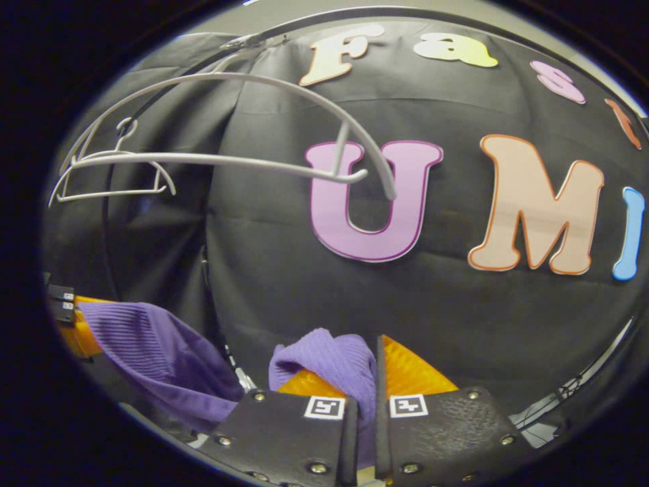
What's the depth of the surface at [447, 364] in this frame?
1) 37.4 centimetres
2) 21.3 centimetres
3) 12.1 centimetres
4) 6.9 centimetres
1

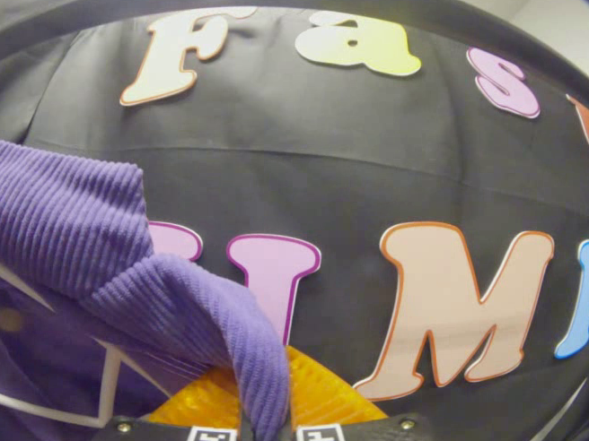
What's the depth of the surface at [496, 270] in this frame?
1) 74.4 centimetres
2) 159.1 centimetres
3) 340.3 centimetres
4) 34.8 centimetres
4

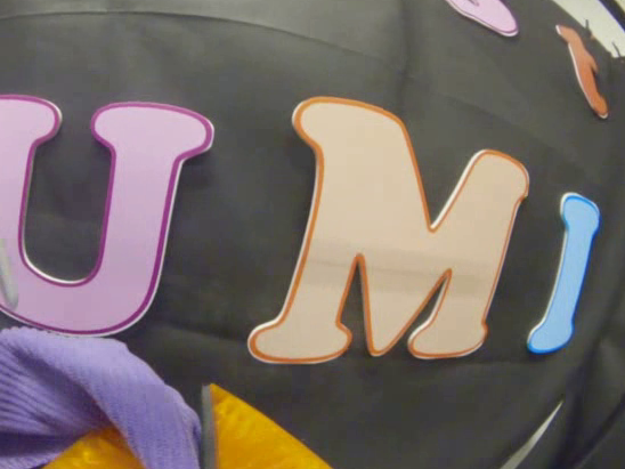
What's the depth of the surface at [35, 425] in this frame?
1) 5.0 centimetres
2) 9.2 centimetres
2

